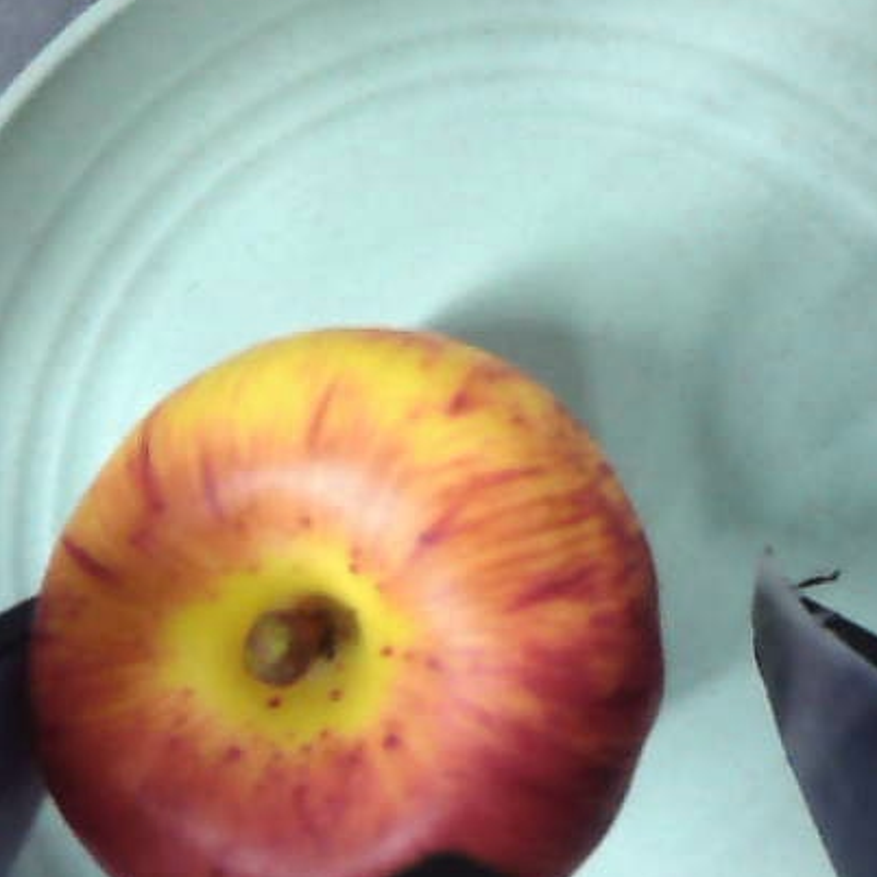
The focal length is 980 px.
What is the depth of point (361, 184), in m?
0.158
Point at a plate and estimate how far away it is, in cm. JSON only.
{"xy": [742, 162], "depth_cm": 14.5}
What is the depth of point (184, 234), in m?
0.162
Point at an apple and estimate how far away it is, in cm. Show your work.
Location: (350, 635)
Endpoints: (33, 635), (659, 635)
Size in pixels = 659 − 33 = 626 px
True size ≈ 6.4 cm
Distance from the camera = focal length × true size ÷ size in pixels = 980 × 6.4 ÷ 626 = 10.0 cm
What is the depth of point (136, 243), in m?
0.162
